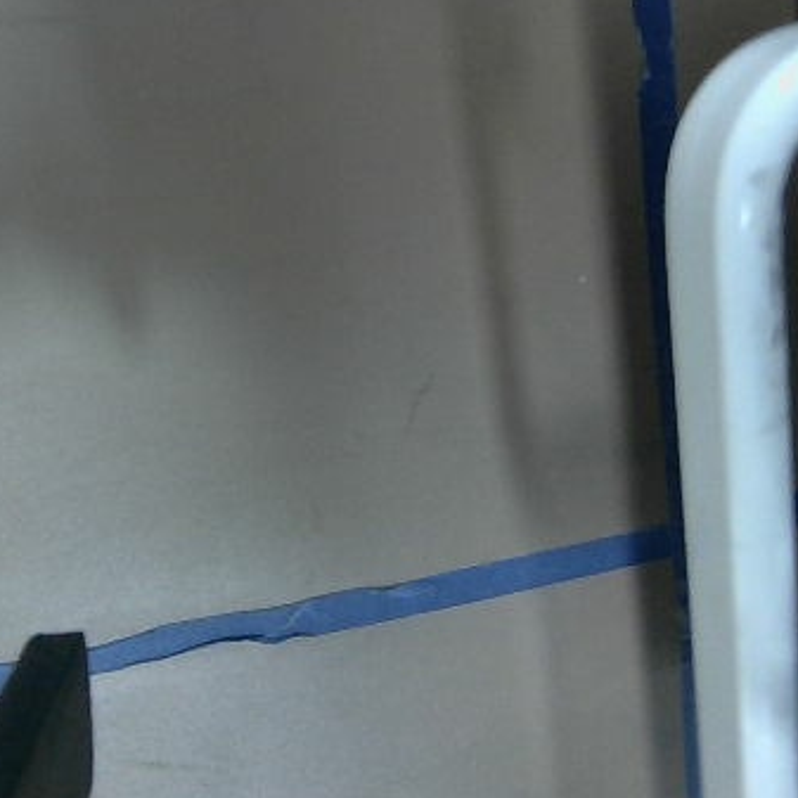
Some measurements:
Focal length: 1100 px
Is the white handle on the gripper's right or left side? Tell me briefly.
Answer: Easy: right.
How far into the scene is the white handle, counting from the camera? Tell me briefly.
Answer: 145 mm from the camera.
